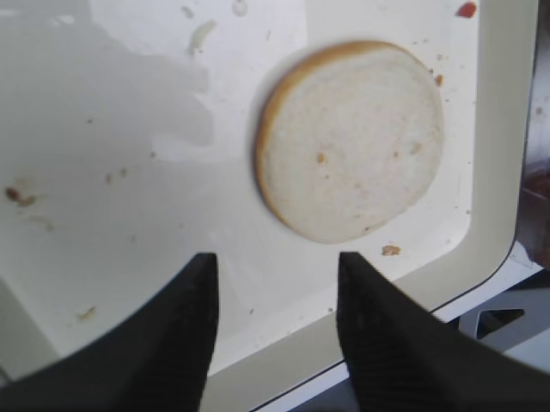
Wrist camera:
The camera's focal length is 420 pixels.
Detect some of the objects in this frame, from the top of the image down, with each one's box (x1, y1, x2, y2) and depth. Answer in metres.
1. white plastic tray: [0, 0, 536, 379], 0.153 m
2. bread bun half: [254, 41, 443, 244], 0.185 m
3. dark brown object: [4, 187, 21, 203], 0.147 m

